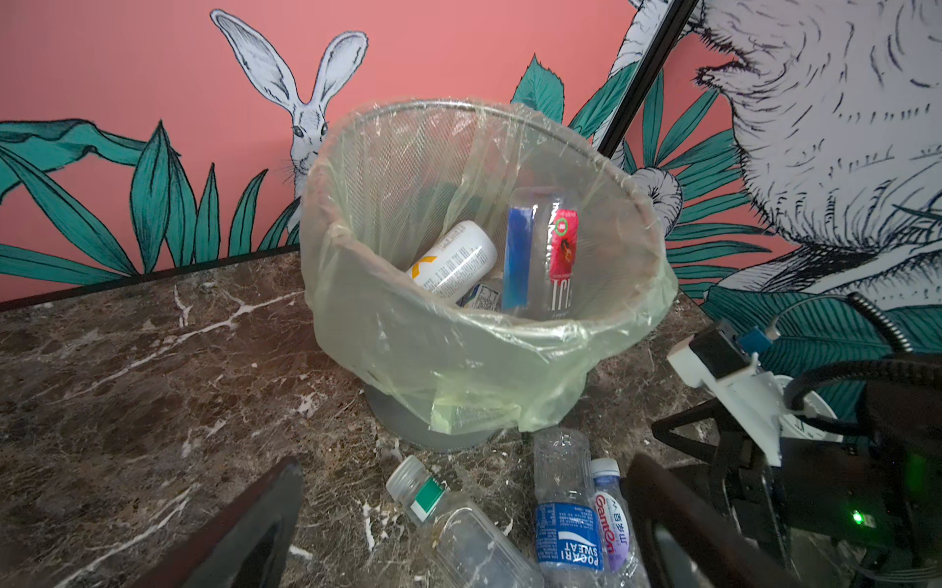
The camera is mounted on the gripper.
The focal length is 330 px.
Q: to reach the long bottle located at <479, 560> do the jaws go right?
A: Yes
B: No
A: A
Q: Give the along-axis distance from the fingertip plane to the long bottle located at <479, 560>.
A: 44.6cm
B: 16.1cm
C: 9.7cm
D: 26.8cm
A: C
